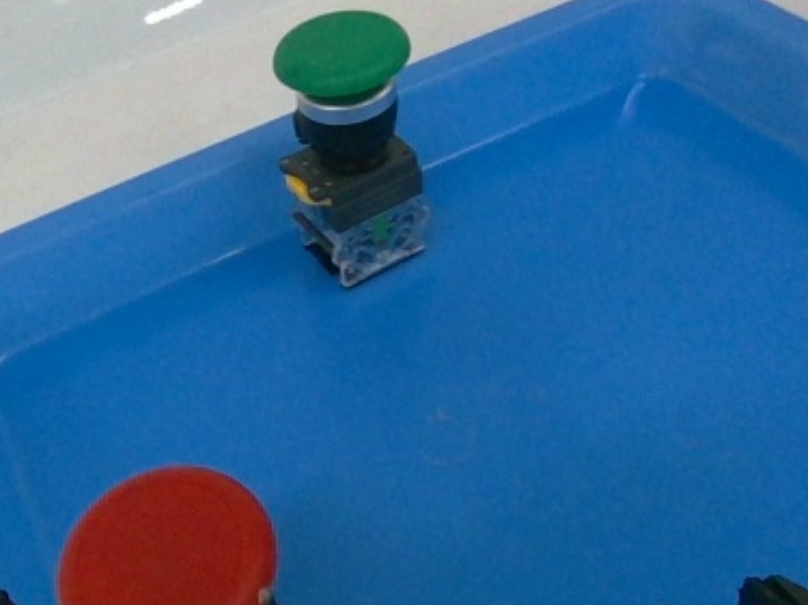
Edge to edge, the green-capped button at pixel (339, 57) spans 3.6cm.
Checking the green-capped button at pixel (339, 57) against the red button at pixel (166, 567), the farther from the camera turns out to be the green-capped button.
